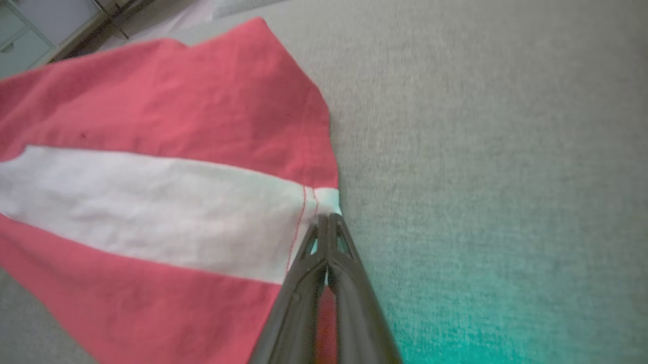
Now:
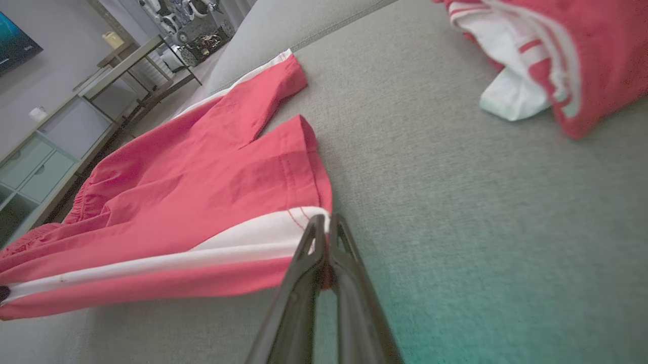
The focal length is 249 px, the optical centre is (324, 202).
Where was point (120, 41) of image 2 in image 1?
out of view
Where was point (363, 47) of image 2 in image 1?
[487, 23]
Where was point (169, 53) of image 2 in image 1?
out of view
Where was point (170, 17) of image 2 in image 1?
out of view
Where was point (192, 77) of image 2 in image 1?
out of view
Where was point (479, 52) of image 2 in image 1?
out of view
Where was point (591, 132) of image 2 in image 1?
out of view
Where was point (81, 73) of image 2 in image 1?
out of view
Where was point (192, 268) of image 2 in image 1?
out of view
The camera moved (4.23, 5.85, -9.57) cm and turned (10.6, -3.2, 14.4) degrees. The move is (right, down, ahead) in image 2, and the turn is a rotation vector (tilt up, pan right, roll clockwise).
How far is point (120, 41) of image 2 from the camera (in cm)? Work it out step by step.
Same point in image 1: out of view, so can't triangulate
Depth: about 244.5 cm
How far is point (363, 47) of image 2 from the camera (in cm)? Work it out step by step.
Same point in image 1: (487, 23)
Lens distortion: too large to triangulate
Depth: about 26.1 cm
